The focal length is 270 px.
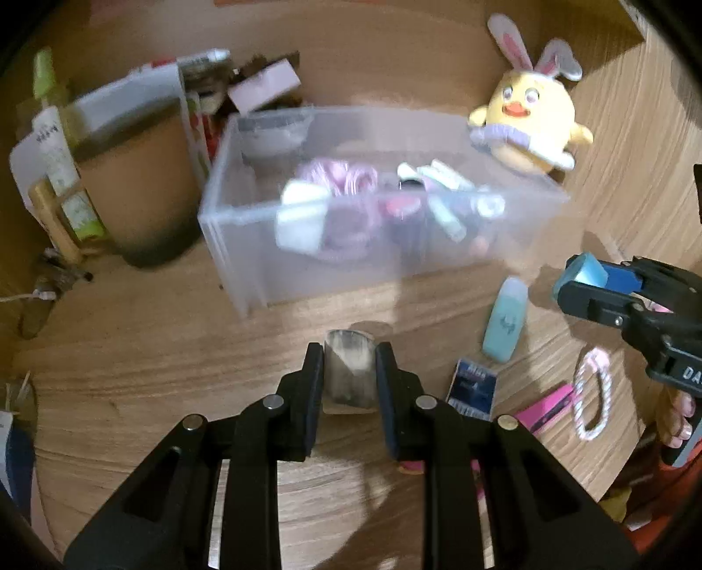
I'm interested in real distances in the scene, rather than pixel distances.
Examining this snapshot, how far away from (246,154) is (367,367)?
0.724ft

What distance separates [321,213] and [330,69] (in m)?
0.296

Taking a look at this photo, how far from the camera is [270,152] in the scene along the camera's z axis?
9.18 inches

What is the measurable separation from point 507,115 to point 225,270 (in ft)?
1.356

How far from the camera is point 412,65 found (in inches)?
11.41

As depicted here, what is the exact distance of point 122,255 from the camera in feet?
0.537

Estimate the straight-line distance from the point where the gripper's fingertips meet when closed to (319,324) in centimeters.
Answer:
3.8

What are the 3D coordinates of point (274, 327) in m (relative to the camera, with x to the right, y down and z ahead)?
(-0.046, 0.026, 0.158)

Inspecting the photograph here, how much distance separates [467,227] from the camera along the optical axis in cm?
16.0

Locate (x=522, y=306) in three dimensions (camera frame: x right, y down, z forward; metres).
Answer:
(0.123, 0.016, 0.165)

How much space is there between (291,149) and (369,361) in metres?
0.216

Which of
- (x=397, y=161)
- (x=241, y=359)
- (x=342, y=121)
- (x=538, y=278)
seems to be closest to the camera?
(x=241, y=359)

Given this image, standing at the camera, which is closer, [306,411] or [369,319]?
[306,411]

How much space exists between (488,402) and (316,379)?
0.309 feet

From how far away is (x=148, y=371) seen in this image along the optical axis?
12.8 cm

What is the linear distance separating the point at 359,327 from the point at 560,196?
0.621 ft

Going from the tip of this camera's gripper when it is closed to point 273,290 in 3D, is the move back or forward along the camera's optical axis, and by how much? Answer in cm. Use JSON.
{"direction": "forward", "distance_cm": 2.5}

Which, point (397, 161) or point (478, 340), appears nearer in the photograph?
point (478, 340)

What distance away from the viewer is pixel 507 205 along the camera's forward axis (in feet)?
0.495

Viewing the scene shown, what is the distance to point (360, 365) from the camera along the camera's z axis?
11.8 centimetres

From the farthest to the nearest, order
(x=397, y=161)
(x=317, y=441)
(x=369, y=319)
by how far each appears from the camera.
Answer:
(x=397, y=161) → (x=369, y=319) → (x=317, y=441)

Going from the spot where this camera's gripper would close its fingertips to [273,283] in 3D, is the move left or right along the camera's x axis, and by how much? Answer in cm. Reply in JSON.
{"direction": "left", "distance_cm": 4.4}

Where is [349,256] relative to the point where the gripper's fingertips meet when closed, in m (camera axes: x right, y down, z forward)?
(0.000, -0.050, 0.020)

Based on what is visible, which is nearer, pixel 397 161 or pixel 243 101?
pixel 243 101

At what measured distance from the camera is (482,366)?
150 mm

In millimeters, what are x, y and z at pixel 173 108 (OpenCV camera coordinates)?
(-116, -115, 119)

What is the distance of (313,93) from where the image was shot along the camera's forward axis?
0.294 metres
